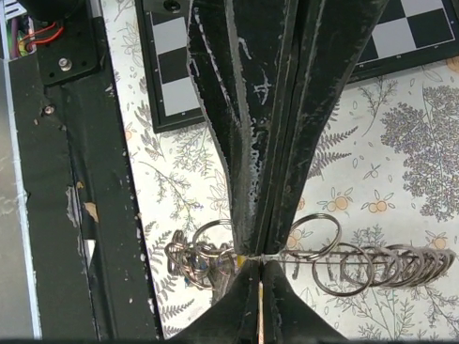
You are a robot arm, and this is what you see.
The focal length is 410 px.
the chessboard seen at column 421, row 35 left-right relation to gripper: right
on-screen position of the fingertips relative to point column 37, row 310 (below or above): above
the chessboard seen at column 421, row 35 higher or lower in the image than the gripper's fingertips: higher
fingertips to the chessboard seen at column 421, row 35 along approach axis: 11.7 inches
